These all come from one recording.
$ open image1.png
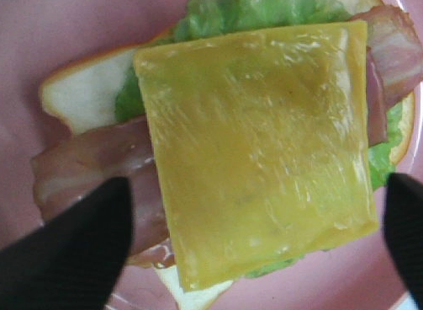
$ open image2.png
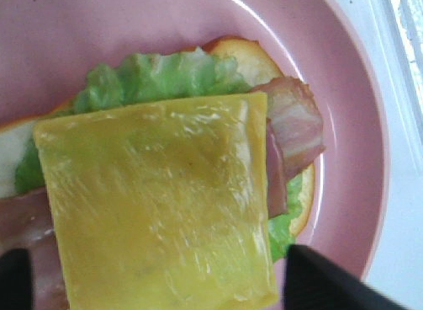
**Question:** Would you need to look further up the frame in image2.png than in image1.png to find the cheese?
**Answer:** no

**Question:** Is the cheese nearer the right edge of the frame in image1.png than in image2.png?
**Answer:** yes

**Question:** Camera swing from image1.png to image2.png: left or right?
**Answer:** right

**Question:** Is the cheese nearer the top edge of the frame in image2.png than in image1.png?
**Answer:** no

